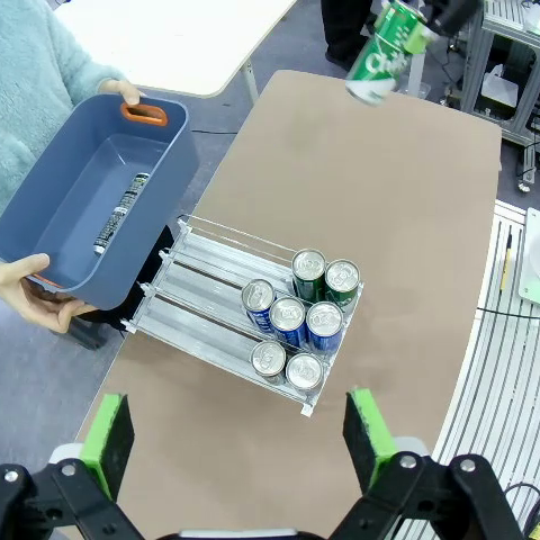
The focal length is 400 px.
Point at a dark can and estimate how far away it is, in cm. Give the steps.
Position in the image: (258, 293)
Endpoints: (243, 304), (270, 306)
Apparent span = sqrt((270 - 243)^2 + (306 - 304)^2) = 27 px
Real span: about 4.0 cm
Depth = focal length * real span / apparent span = 400 * 4.0 / 27 = 59.3 cm
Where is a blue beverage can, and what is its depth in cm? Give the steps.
Position in the image: (288, 309)
Endpoints: (271, 323), (304, 321)
Apparent span = sqrt((304 - 271)^2 + (323 - 321)^2) = 33 px
Real span: about 4.6 cm
Depth = focal length * real span / apparent span = 400 * 4.6 / 33 = 55.8 cm
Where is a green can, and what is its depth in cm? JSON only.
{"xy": [401, 36], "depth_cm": 36.5}
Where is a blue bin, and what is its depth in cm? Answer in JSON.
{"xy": [110, 141], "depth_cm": 64.4}
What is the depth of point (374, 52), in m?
0.40
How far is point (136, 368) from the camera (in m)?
0.73
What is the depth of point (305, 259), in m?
0.60
